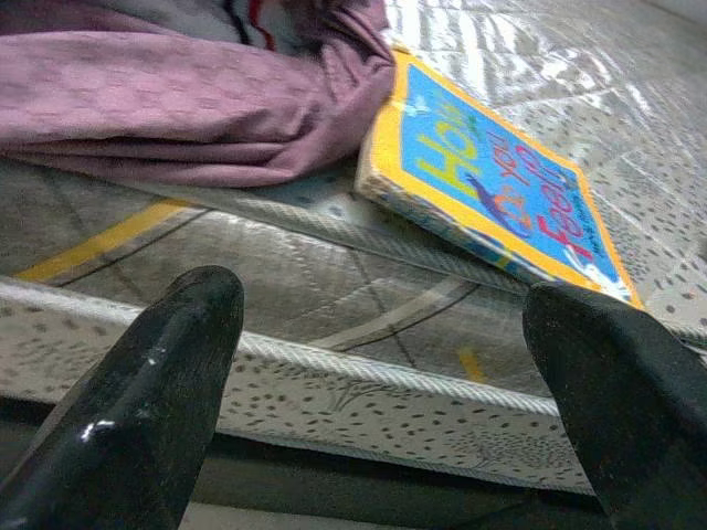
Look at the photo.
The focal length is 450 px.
Estimate how far from the lens pixel (145, 210) is.
a. 0.116 metres
b. 0.204 metres
=> b
I'd like to know which is nearer the camera: pixel (346, 175) or pixel (560, 325).
a. pixel (346, 175)
b. pixel (560, 325)
=> b
If I'm looking through this camera, how far away is pixel (438, 181)?
a. 0.115 metres
b. 0.225 metres
c. 0.442 metres
=> b
